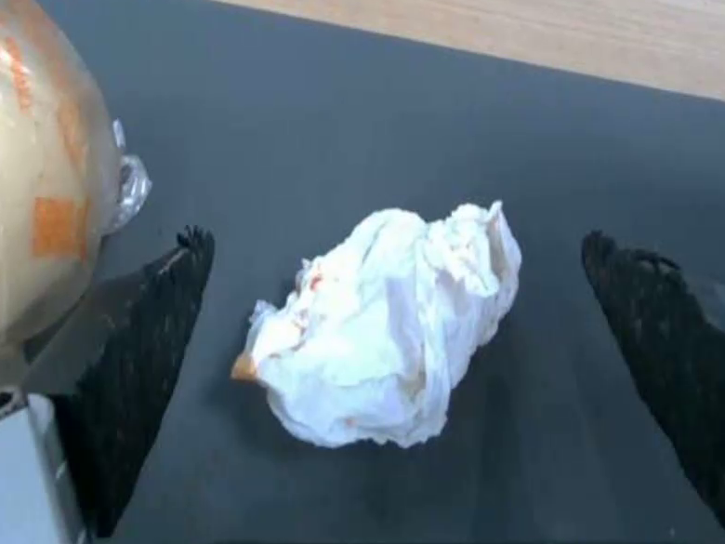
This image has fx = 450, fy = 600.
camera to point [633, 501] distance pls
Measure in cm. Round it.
about 13 cm
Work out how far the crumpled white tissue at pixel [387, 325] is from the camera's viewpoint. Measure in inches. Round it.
about 4 in
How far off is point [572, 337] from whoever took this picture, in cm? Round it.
about 15 cm
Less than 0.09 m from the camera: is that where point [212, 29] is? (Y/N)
N
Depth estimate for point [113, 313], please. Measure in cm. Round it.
about 8 cm
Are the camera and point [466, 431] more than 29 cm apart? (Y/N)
N
